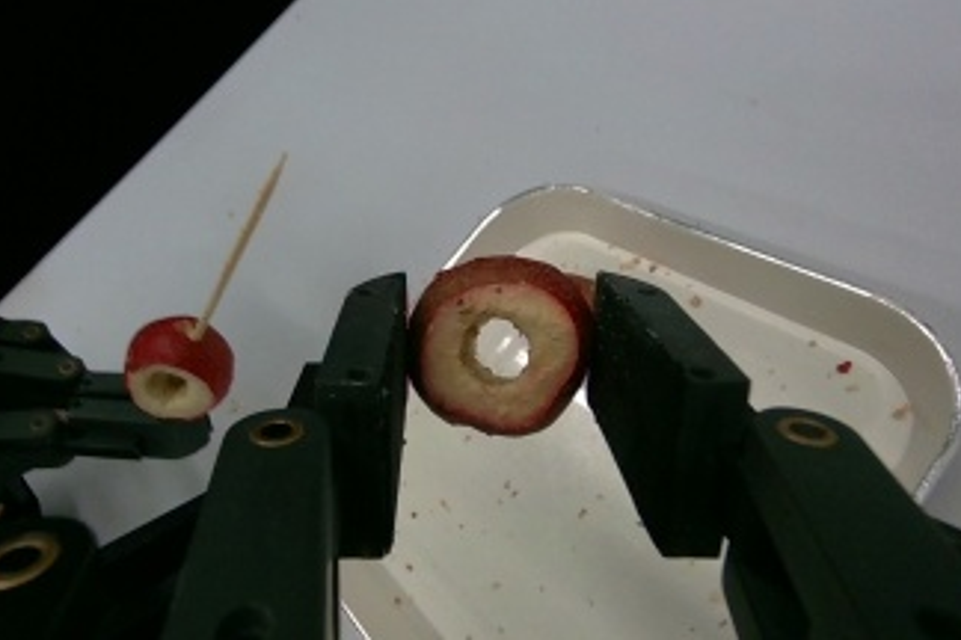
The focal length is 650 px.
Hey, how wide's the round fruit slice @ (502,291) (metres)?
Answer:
0.024
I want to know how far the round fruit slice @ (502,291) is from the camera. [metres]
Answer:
0.088
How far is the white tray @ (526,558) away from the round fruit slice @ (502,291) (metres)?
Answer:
0.120
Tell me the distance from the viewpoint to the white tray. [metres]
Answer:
0.180
